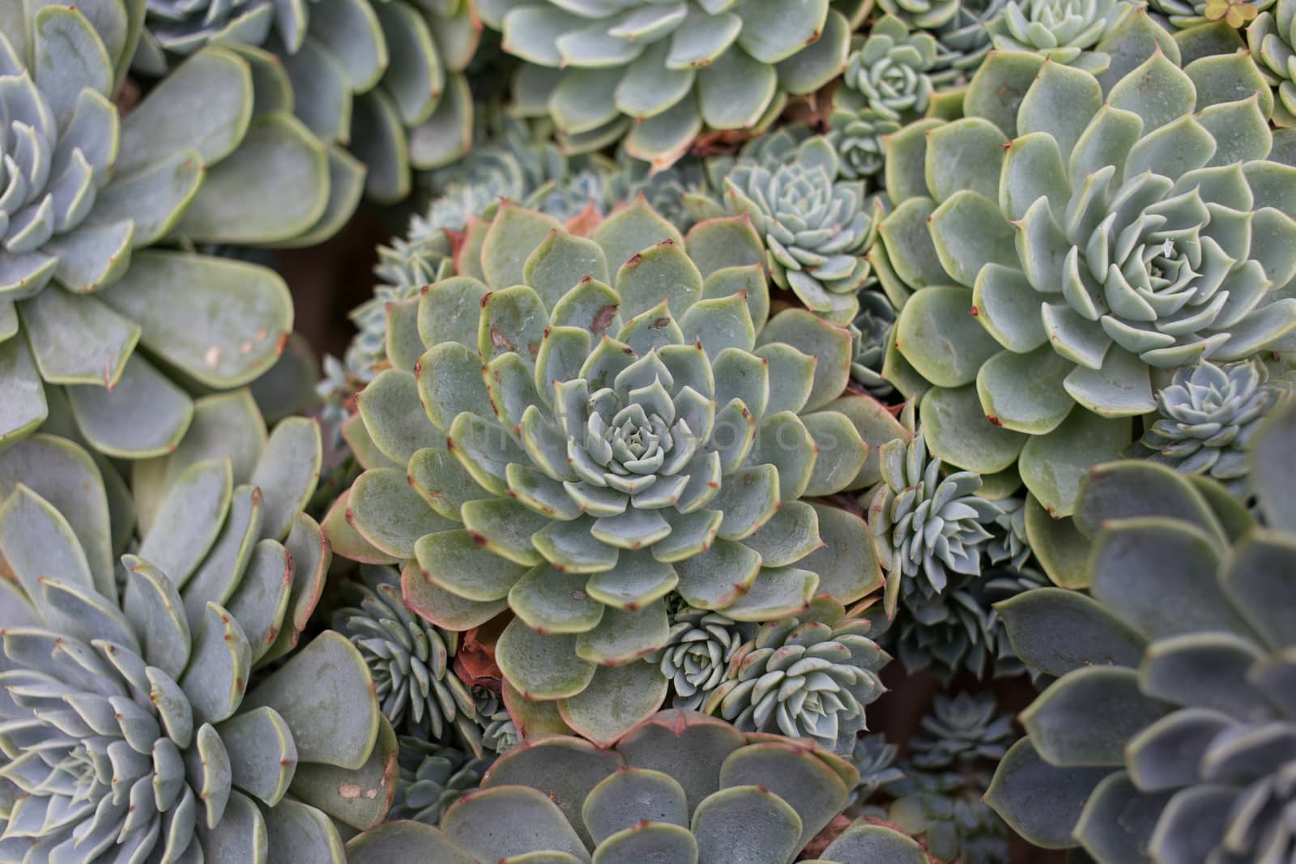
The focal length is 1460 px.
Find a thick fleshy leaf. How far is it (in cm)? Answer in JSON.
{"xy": [206, 313], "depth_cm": 41.8}
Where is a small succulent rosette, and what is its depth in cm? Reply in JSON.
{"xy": [609, 453], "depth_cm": 34.6}
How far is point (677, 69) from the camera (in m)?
0.418
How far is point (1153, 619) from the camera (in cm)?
30.9
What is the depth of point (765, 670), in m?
0.353
